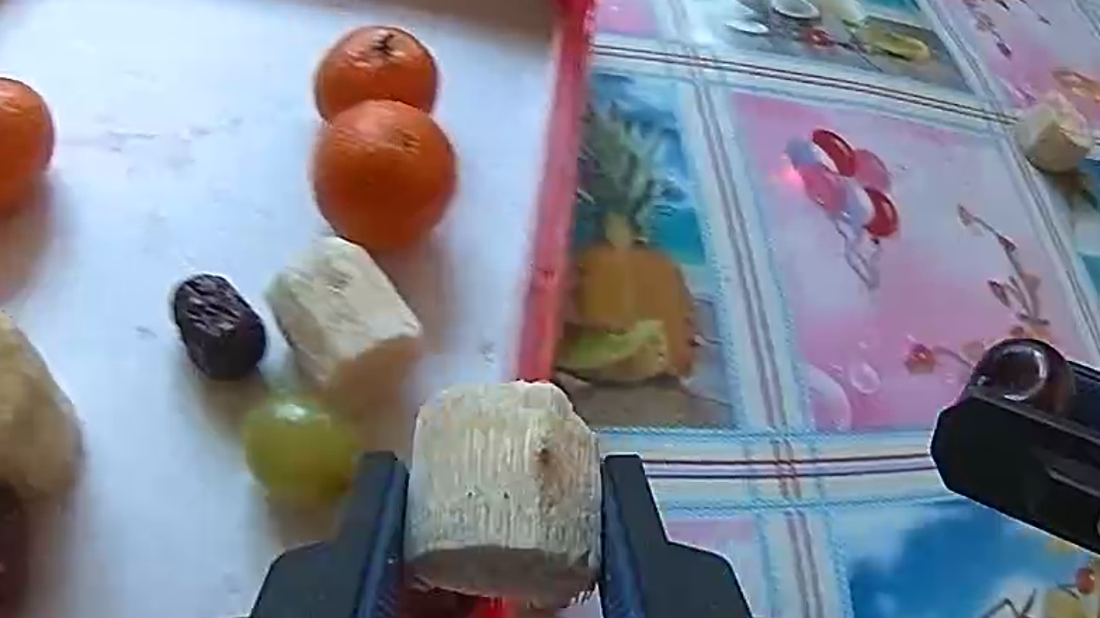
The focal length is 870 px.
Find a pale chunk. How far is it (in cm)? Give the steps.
Pixel: (506, 474)
Opposite edges: (502, 384), (502, 597)
Size in the image = 597 - 384 = 213 px
True size ≈ 2.8 cm
Distance = focal length · true size / size in the image = 870 · 2.8 / 213 = 11.4 cm
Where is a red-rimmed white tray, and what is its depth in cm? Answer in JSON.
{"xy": [170, 4], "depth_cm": 25.0}
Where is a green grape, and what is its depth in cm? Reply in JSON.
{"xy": [302, 455], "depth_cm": 15.7}
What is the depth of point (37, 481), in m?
0.151
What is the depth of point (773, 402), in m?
0.207
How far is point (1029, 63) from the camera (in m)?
0.337
